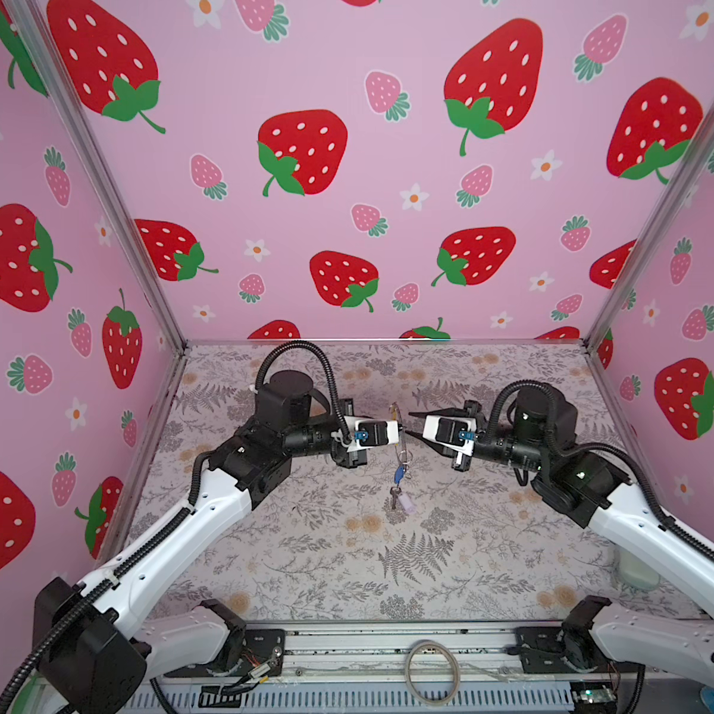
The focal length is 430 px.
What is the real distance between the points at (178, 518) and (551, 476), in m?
0.443
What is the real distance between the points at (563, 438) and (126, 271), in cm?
100.9
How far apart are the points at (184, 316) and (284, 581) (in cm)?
75.9
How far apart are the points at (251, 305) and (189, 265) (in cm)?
18.3
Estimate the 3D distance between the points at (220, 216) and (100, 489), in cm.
64.8
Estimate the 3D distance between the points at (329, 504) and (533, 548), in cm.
42.5
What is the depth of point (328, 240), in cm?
103.6
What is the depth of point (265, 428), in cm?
56.4
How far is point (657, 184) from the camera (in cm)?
93.7
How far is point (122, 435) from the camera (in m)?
1.003
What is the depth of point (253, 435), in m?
0.583
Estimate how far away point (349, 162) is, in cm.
89.9
